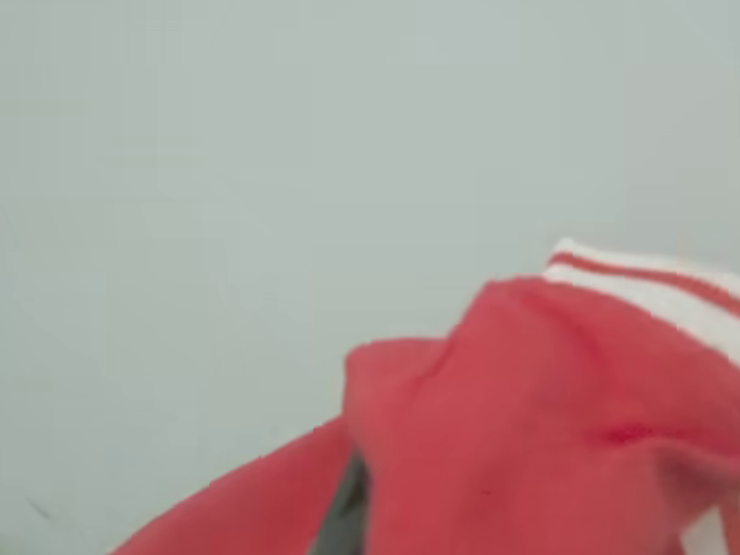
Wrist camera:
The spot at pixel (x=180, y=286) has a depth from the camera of 56.0 centimeters.
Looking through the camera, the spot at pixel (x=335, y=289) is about 51.8 centimeters away.
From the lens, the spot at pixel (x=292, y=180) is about 50.0 centimeters away.
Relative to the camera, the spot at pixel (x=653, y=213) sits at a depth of 42.8 centimeters.
